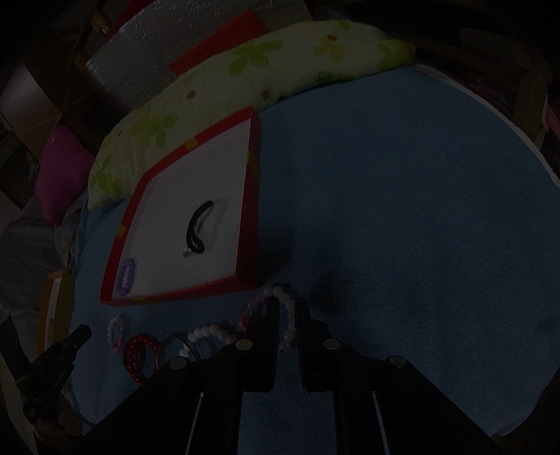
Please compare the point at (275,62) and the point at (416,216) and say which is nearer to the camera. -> The point at (416,216).
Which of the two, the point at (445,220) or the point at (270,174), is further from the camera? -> The point at (270,174).
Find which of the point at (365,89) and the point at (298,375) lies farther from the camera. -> The point at (365,89).
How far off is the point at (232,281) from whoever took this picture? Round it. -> Approximately 15 cm.
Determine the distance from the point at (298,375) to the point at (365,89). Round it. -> Approximately 38 cm.
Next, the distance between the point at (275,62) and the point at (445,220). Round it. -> Approximately 33 cm.
